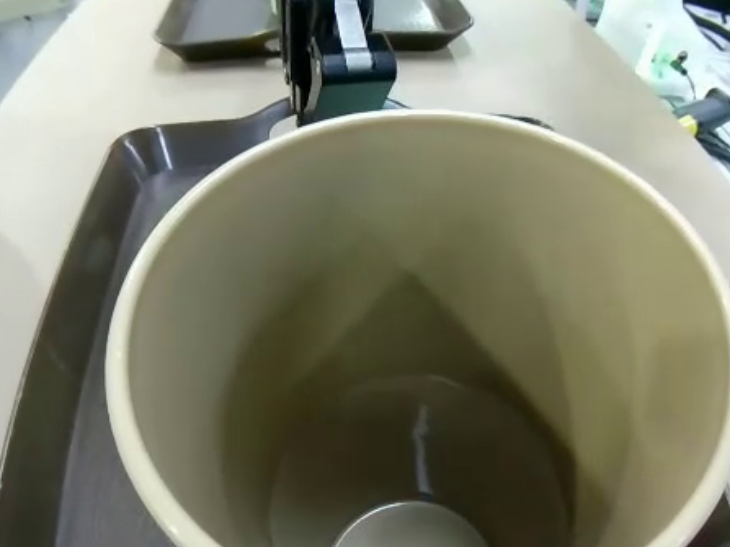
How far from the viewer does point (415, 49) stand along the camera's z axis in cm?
50.2

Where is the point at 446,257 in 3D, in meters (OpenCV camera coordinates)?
(0.019, -0.004, 0.140)

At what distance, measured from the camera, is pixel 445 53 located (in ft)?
1.661

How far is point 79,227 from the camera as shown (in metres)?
0.292

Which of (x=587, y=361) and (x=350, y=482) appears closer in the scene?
(x=587, y=361)

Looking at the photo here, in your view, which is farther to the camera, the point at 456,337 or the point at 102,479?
the point at 102,479

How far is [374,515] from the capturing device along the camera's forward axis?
0.567 ft

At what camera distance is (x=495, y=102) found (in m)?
0.446

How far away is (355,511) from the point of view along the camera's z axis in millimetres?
171

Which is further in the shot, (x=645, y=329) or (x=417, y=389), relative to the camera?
(x=417, y=389)

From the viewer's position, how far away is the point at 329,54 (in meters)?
0.193

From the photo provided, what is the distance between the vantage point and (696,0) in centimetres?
191.5

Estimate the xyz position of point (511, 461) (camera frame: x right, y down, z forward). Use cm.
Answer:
(4.1, 5.3, 15.9)

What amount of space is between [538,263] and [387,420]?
0.068 metres

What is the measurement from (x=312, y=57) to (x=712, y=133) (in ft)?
2.306

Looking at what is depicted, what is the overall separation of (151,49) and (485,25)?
33.3 centimetres

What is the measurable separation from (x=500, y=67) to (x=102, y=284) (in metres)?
0.374
